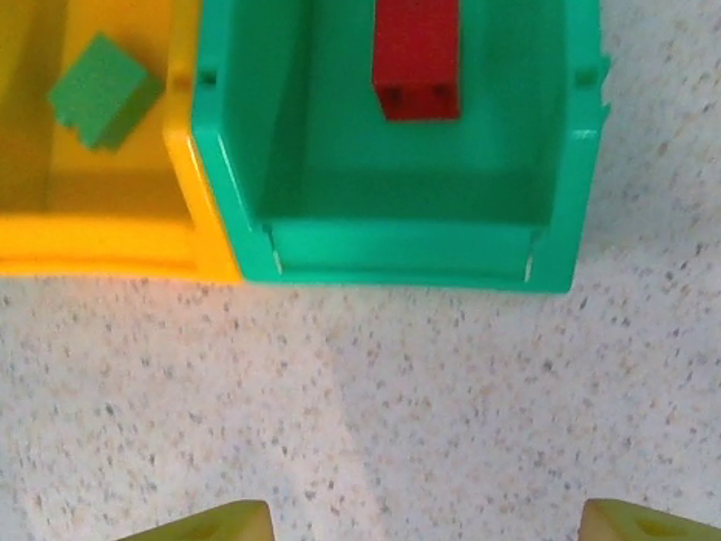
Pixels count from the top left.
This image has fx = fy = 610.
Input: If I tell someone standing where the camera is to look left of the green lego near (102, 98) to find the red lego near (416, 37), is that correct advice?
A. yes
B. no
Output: B. no
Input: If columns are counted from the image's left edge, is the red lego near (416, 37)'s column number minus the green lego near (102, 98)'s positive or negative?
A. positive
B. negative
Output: A. positive
